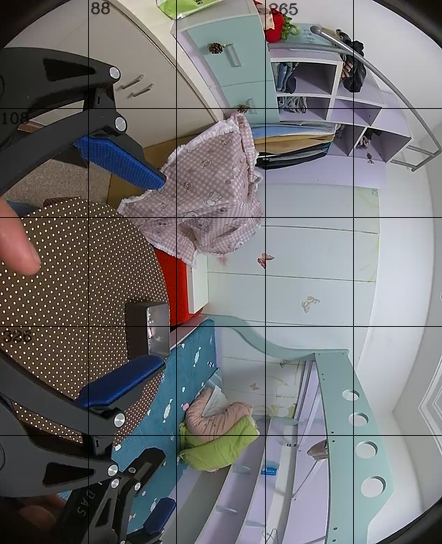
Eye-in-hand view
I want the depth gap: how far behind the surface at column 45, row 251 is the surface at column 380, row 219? 1.07 metres.
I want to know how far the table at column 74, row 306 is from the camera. 0.30 metres.
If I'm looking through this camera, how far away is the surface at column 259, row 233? 1.63 metres.
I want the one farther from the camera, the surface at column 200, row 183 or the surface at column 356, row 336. The surface at column 356, row 336.
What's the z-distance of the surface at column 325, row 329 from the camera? 1.56 metres.
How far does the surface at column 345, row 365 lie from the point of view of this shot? 1.29 metres.
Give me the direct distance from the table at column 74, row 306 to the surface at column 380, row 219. 1.91 metres.
